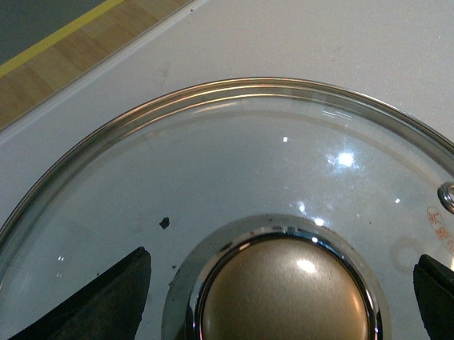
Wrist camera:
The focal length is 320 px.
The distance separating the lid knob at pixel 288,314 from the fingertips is 2.5 cm.
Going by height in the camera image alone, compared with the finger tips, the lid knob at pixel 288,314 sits lower.
